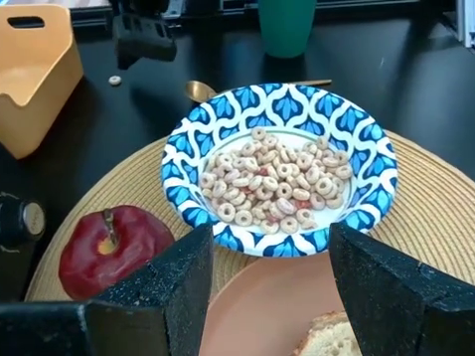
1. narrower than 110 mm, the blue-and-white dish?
No.
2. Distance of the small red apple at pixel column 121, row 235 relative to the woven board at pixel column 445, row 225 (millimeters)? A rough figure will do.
240 mm.
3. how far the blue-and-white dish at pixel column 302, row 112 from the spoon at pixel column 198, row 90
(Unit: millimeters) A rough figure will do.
131 mm.
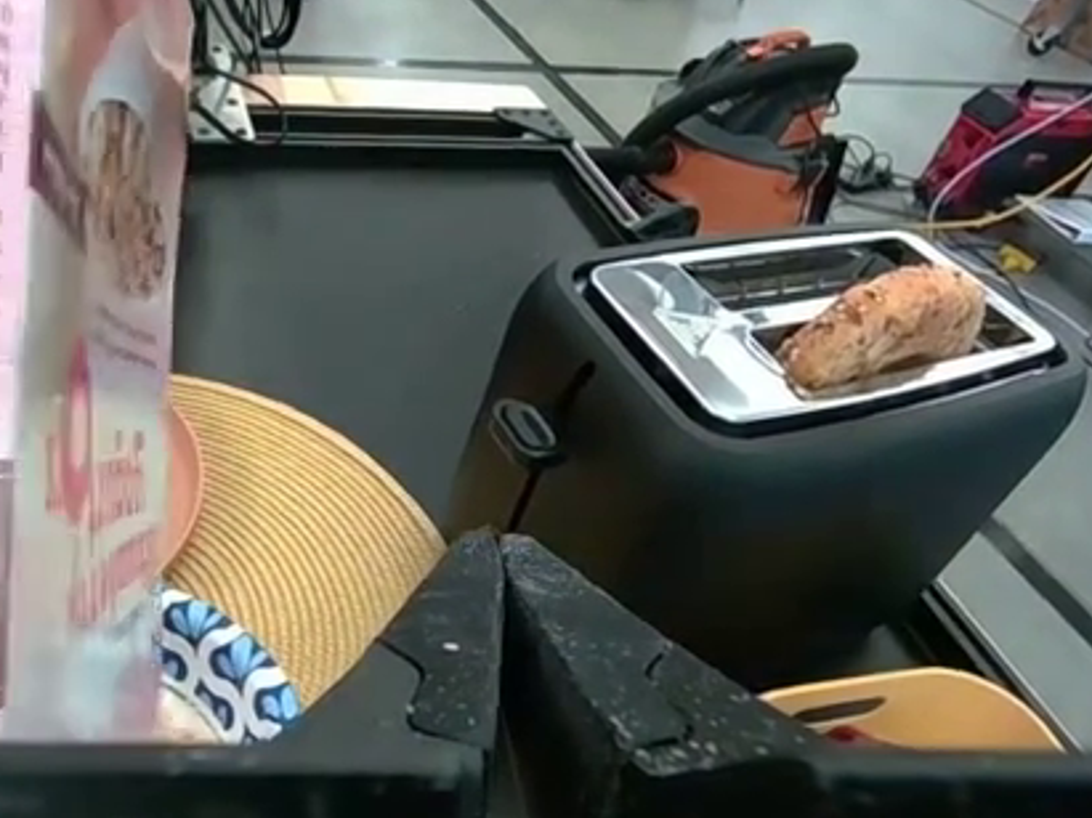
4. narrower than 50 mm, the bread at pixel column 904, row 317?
Yes.
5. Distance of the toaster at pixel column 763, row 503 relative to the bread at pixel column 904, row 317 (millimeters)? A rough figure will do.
96 mm.
